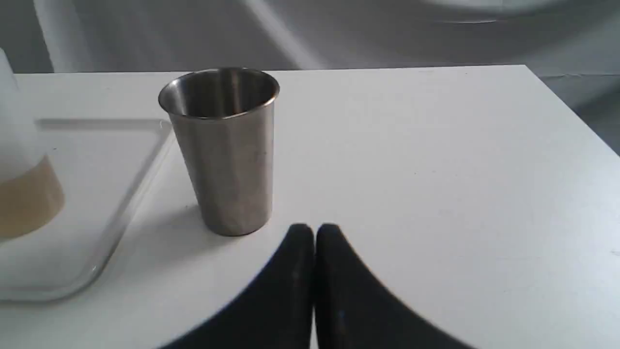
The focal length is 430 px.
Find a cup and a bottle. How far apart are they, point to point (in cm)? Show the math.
Cup: pixel (225, 155), depth: about 30.9 cm
Bottle: pixel (20, 184), depth: about 34.9 cm
Offset across the image: about 17.4 cm
Depth offset = 34.9 - 30.9 = 4.0 cm
Distance = sqrt(offset across the image^2 + depth offset^2) = sqrt(17.4^2 + 4.0^2) = 17.9 cm
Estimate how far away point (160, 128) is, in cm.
51.9
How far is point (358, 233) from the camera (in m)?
0.37
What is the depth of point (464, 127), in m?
0.53
